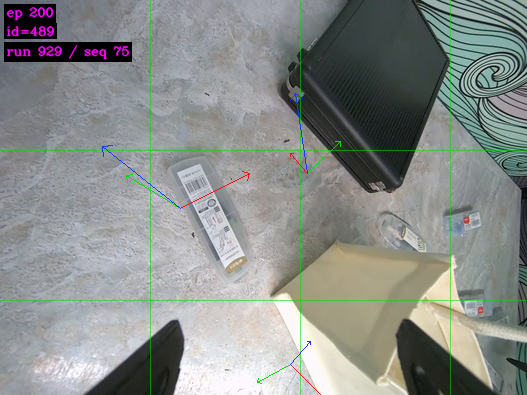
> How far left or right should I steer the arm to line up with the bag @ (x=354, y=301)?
2.4 in to the right or so.
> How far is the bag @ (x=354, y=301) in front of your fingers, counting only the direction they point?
Around 3.4 in forward.
